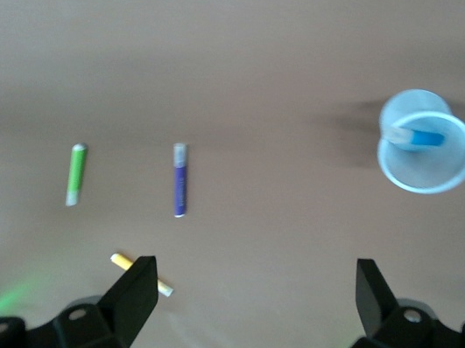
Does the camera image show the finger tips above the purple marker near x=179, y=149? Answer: No.
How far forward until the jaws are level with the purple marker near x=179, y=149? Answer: 13.8 in.
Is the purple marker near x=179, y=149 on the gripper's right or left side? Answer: Left.
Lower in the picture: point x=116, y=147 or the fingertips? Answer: The fingertips.
